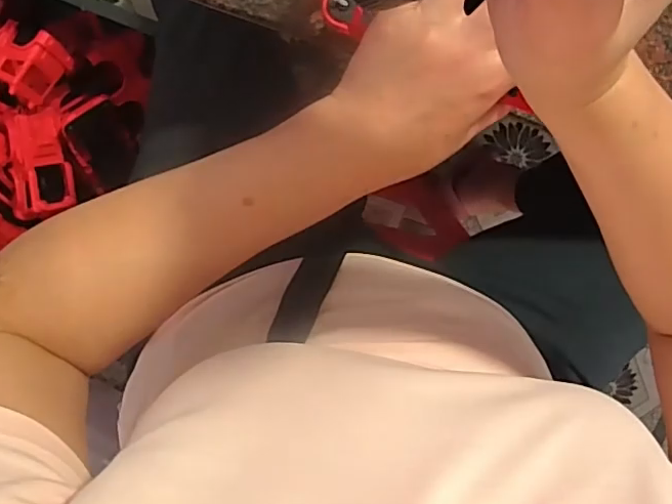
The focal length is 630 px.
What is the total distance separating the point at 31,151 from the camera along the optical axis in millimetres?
775

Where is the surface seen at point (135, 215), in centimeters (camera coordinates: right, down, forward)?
(-9.7, -1.6, 29.4)

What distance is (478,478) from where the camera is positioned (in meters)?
0.220

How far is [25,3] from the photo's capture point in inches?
31.75

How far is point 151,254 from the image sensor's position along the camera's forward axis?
0.290m

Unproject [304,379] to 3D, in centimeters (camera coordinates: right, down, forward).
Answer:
(-1.3, 5.2, 25.4)

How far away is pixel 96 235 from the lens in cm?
28.8

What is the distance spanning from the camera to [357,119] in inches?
11.90

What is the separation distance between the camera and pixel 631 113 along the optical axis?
0.198m

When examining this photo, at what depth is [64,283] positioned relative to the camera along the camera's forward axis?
279 mm

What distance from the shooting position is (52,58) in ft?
2.370
